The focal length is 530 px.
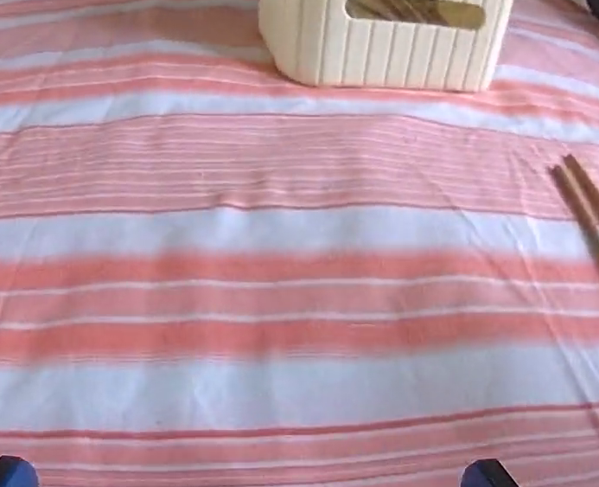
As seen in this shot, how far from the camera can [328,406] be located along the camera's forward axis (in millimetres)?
169

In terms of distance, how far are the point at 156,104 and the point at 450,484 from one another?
0.827 ft

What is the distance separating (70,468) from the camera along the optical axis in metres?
0.141

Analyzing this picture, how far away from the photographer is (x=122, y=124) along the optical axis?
0.280m

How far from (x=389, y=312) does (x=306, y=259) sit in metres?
0.041

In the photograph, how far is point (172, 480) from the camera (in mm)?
144

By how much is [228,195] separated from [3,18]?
350 mm

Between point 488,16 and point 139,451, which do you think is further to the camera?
point 488,16

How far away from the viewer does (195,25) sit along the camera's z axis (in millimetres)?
394

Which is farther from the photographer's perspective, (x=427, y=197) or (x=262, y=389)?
(x=427, y=197)

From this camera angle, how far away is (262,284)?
0.206m

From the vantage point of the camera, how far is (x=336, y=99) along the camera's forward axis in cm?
32.6

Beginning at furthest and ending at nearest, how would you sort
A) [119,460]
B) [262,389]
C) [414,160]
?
1. [414,160]
2. [262,389]
3. [119,460]

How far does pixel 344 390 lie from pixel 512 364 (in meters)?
0.068

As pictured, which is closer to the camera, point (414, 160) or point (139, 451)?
point (139, 451)

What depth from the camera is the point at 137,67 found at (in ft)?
1.092

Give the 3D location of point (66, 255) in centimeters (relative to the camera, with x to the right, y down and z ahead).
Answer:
(-9.6, 0.3, 20.5)

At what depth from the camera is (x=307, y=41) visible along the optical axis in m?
0.318

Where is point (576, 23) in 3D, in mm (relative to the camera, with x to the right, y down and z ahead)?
(368, -299, 599)

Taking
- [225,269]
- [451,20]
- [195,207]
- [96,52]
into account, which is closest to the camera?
[225,269]

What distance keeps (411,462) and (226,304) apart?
0.088 m

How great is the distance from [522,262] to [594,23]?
599 mm

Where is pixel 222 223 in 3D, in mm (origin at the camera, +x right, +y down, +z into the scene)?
(-33, -9, 229)
